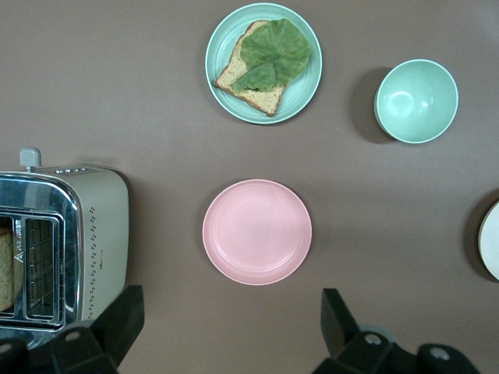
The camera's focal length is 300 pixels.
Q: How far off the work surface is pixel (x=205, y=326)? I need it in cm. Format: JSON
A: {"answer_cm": 0.0}
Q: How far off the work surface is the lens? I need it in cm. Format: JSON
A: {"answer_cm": 55.7}
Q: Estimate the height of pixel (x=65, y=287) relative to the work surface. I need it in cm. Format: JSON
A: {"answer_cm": 17.1}
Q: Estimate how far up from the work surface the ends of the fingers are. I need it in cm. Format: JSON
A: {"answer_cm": 40.2}
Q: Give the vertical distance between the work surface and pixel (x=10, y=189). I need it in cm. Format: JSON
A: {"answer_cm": 17.8}
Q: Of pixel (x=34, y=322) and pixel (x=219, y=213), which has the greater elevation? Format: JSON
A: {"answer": "pixel (x=34, y=322)"}
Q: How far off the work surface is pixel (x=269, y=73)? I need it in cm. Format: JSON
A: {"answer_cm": 3.5}
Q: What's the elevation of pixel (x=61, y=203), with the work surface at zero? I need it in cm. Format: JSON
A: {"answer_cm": 17.5}
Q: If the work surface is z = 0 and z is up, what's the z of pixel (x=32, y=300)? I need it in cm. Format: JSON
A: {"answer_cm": 15.9}
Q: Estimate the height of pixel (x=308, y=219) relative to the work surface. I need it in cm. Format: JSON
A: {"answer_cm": 1.8}
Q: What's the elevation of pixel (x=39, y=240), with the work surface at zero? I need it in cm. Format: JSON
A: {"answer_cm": 15.7}
